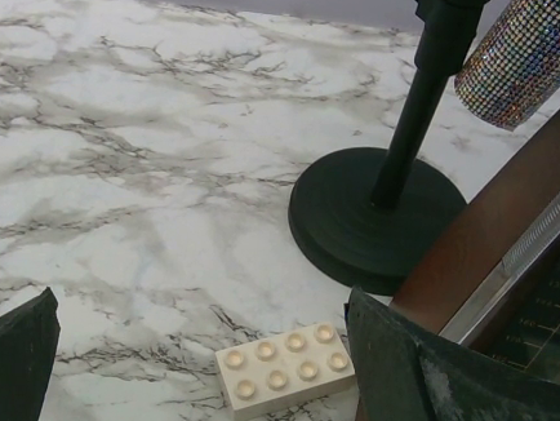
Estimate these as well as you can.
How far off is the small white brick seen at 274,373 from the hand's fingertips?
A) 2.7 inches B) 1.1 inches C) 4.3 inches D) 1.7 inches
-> C) 4.3 inches
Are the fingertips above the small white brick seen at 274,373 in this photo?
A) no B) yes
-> B) yes
